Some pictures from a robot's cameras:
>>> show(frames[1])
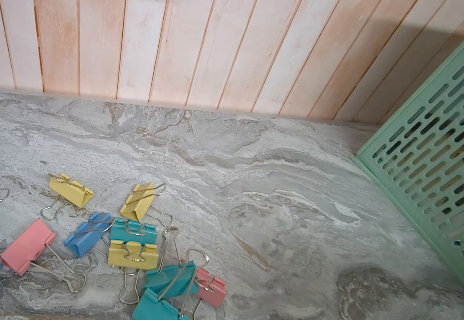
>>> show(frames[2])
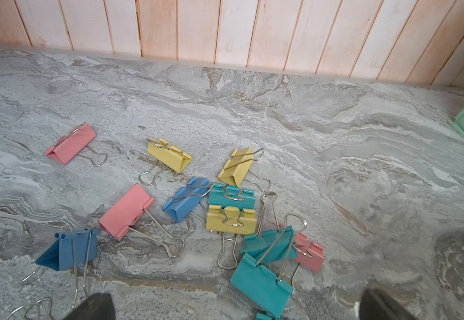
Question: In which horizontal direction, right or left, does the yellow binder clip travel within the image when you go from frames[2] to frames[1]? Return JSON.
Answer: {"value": "left"}

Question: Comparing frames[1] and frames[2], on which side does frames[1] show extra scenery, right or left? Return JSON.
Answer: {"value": "right"}

